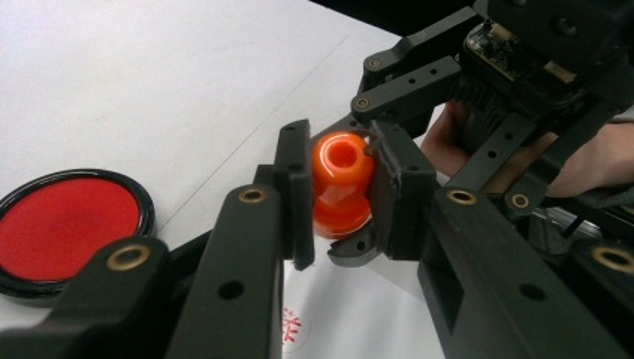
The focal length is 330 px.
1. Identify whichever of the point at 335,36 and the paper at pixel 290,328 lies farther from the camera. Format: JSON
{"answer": "point at 335,36"}
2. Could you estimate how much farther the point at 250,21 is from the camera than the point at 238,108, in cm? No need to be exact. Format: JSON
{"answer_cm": 10}
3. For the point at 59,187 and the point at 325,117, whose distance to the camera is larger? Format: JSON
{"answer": "point at 325,117"}
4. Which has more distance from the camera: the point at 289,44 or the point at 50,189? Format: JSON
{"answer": "point at 289,44"}
